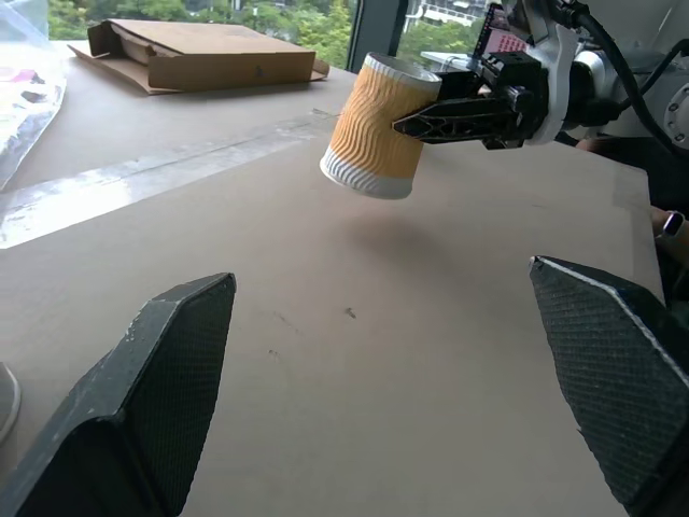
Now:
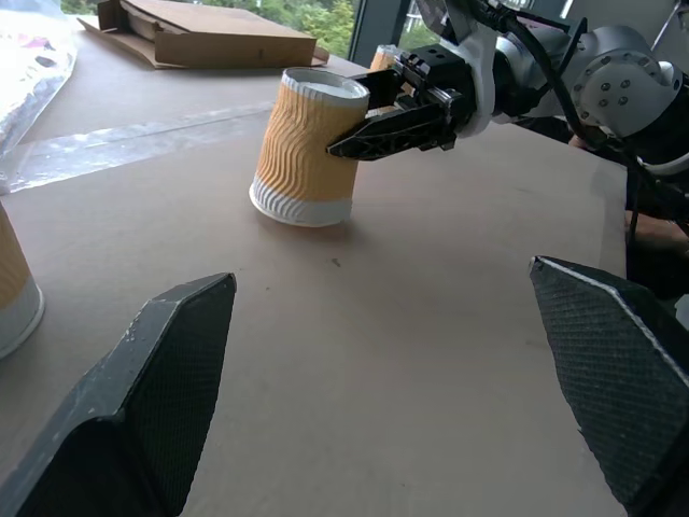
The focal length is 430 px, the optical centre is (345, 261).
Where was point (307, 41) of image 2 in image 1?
[306, 55]
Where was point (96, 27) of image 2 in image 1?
[87, 53]
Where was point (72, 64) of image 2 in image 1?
[61, 96]
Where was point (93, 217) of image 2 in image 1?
[79, 278]
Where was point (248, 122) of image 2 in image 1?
[247, 149]
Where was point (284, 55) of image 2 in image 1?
[282, 71]
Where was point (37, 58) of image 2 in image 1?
[23, 94]
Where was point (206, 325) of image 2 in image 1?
on the gripper
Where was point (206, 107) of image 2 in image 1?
[202, 134]
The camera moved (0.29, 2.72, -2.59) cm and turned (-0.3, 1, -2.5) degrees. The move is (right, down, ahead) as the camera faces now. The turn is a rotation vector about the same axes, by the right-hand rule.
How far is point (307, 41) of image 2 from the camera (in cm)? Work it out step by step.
Same point in image 1: (306, 55)
Lens distortion: small
Corrected for the turn = (306, 55) rotated by (0.3, -1, 2.5) degrees = (307, 50)
Disparity in y = 50 - 41 = 9 px, too small to triangulate
Estimated depth ≈ 65.2 cm
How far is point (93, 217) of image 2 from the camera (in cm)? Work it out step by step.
Same point in image 1: (79, 278)
Lens distortion: small
Corrected for the turn = (79, 278) rotated by (0.3, -1, 2.5) degrees = (68, 264)
Disparity in y = 264 - 217 = 47 px
Pixels from centre = 264 - 261 = 3 px
Depth = (focal length * move down - pixels from centre * move ahead) / disparity = (430 * 2.72 - 3 * (-2.59)) / 47 = (1169.6 - (-7.77)) / 47 = 1177.37 / 47 = 25.1 cm
